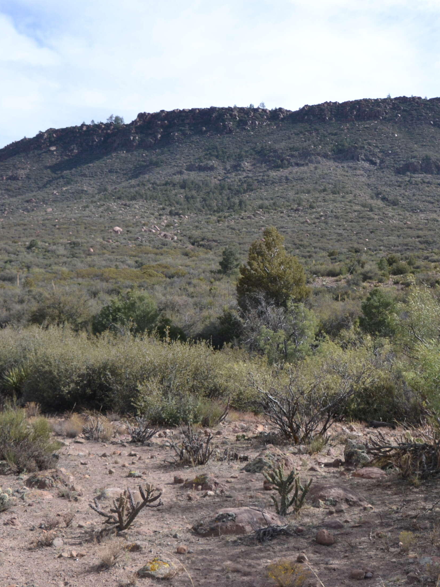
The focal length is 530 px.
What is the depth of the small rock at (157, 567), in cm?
438.3
